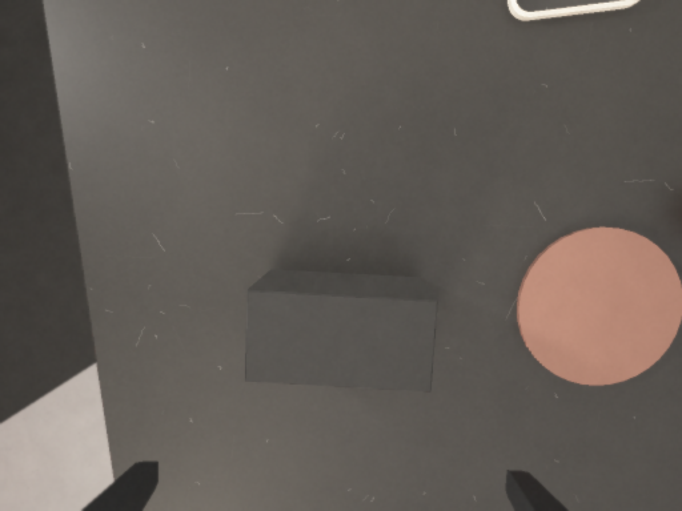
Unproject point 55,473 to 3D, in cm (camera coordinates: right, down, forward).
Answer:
(-72.0, 54.8, 119.9)

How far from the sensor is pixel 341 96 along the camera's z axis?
0.267 meters

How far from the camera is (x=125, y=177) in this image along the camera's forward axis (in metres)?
0.276

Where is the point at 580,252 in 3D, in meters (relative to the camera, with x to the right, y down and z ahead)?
(0.135, -0.002, 0.269)

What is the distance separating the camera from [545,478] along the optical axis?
0.954 feet

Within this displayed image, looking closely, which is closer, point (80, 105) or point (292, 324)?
point (292, 324)

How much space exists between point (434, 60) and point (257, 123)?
4.11 inches

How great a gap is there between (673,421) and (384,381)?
7.63 inches

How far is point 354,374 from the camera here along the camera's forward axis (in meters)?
0.220

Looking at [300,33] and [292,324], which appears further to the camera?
[300,33]

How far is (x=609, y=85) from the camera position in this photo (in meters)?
0.262

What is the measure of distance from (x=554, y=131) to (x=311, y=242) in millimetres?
151

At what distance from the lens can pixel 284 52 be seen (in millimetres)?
265

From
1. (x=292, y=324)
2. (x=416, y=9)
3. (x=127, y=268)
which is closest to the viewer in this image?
(x=292, y=324)

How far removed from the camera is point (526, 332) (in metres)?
0.276

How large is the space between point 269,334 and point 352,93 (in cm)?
14.1

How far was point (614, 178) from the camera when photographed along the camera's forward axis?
268 millimetres

